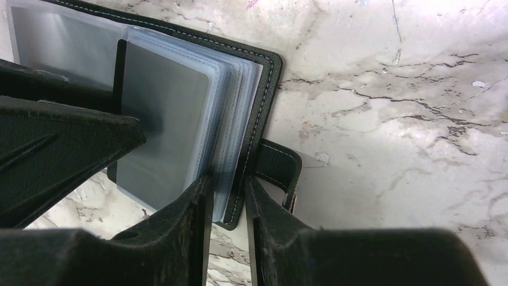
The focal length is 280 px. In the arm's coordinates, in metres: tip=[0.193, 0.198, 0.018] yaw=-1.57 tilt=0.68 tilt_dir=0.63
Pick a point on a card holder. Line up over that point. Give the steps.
Card holder: at (269, 161)
Going straight down, the gripper lands at: (227, 181)
Gap right in the picture ≈ 0.022 m
Gap up in the picture ≈ 0.013 m
Picture right, in the arm's axes = (cos(yaw), sin(yaw)) = (cos(-1.57), sin(-1.57)) = (0.001, -1.000)
Picture up, in the arm's axes = (-sin(yaw), cos(yaw)) = (1.000, 0.001)
Move = gap right · picture right + gap up · picture up = 0.022 · (0.001, -1.000) + 0.013 · (1.000, 0.001) = (0.013, -0.022) m
New position = tip + move = (0.193, 0.198) + (0.013, -0.022) = (0.206, 0.176) m
Length of the move = √(0.013² + (-0.022)²) = 0.026 m
Already lined up (within 0.02 m)? 0.026 ≥ 0.02, so no
